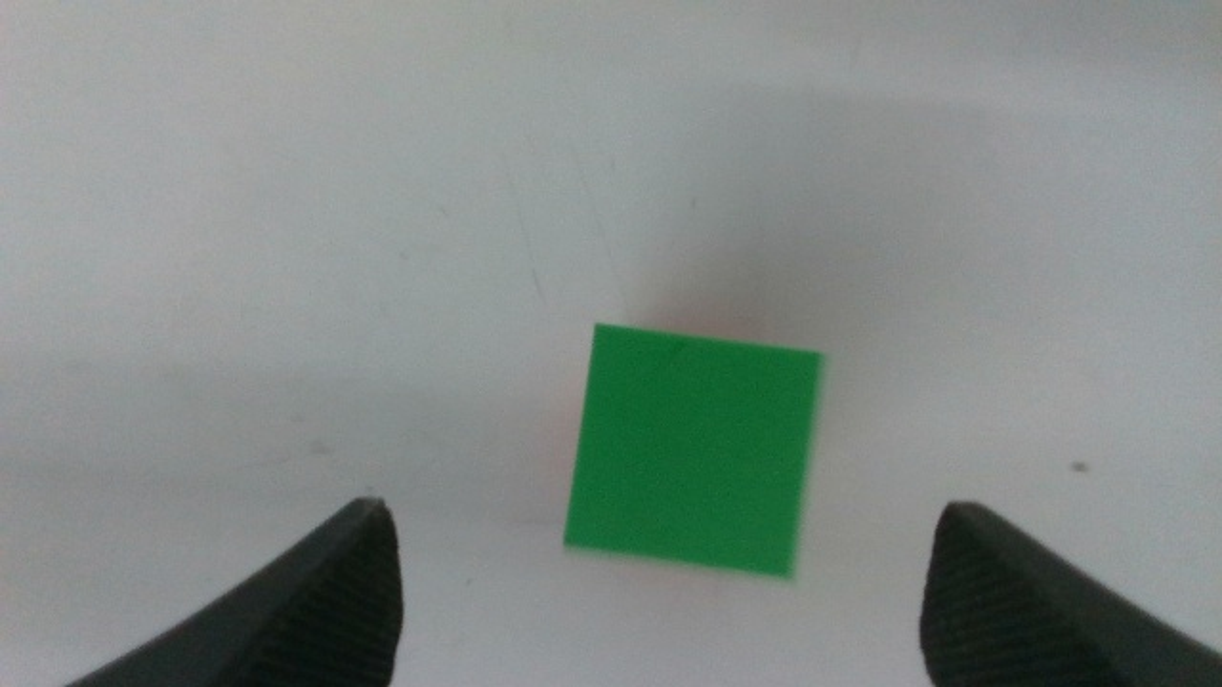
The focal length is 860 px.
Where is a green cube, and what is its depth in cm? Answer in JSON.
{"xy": [690, 476], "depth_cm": 16.9}
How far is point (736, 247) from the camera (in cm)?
27.2
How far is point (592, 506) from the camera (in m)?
0.169
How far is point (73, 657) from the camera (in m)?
0.260
